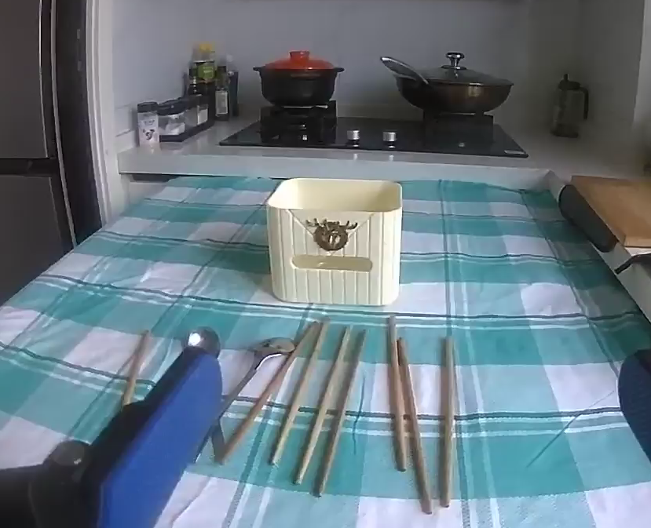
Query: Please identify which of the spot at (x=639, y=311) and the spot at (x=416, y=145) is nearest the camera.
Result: Depth-wise, of the spot at (x=639, y=311) and the spot at (x=416, y=145), the nearer is the spot at (x=639, y=311).
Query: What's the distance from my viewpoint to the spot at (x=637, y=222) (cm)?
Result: The z-distance from the camera to the spot at (x=637, y=222) is 60.3 cm.
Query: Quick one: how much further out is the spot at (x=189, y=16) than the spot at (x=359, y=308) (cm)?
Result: The depth offset of the spot at (x=189, y=16) relative to the spot at (x=359, y=308) is 77.2 cm.
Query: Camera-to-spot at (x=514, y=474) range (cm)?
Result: In this image, the depth of the spot at (x=514, y=474) is roughly 34.5 cm.
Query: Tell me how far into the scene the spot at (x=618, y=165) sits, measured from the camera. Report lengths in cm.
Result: Looking through the camera, the spot at (x=618, y=165) is about 98.6 cm away.
